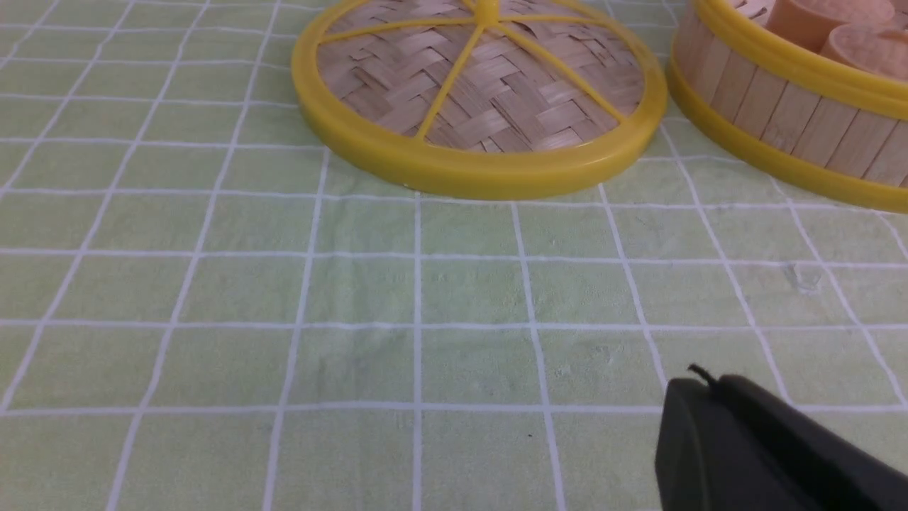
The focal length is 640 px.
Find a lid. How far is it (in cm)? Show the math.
Pixel: (540, 89)
Opposite edges: (320, 76), (643, 76)
Apparent size = 643 - 320 = 323 px
Real size ≈ 18.5 cm
Depth = focal length × real size / apparent size = 640 × 18.5 / 323 = 36.7 cm
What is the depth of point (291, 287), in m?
0.273
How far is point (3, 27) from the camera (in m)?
0.397
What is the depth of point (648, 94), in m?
0.367
